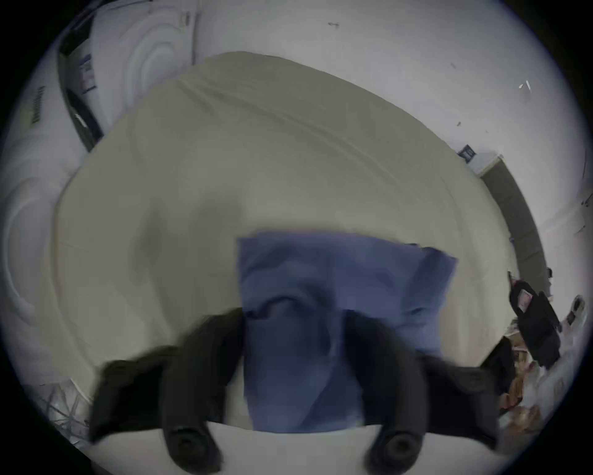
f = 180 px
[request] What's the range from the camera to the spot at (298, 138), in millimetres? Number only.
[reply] 253
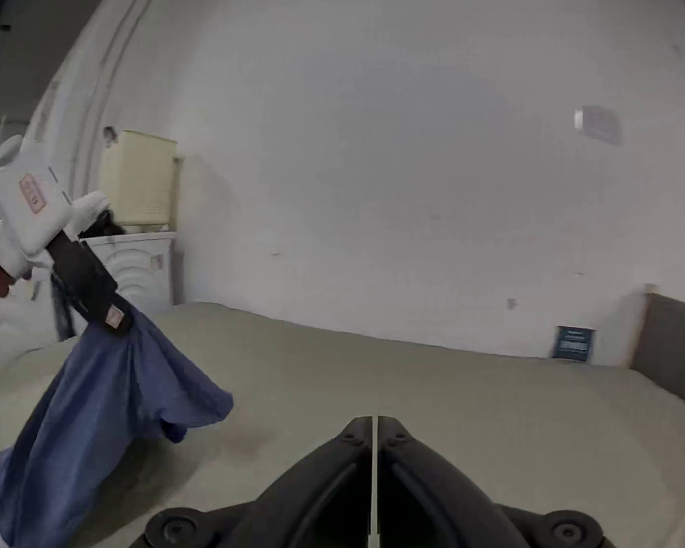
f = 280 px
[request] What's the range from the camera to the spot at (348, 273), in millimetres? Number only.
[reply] 1085
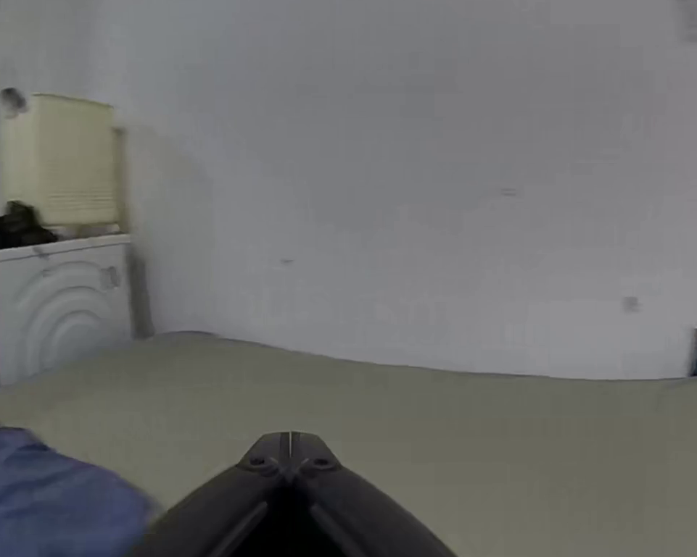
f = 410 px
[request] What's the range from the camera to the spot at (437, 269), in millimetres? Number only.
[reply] 1086
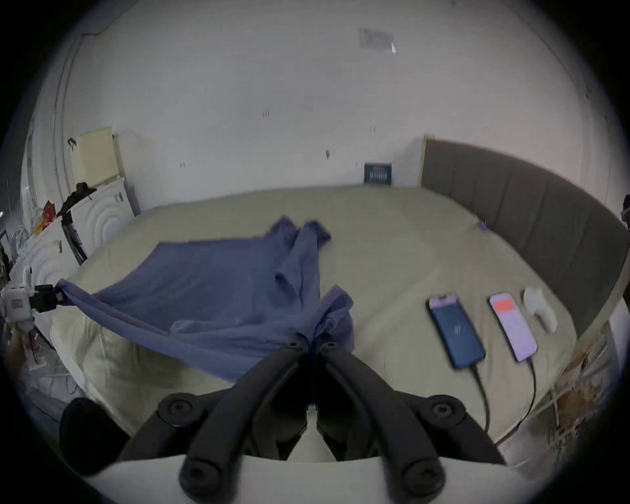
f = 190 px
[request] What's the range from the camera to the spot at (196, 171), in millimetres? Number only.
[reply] 1003
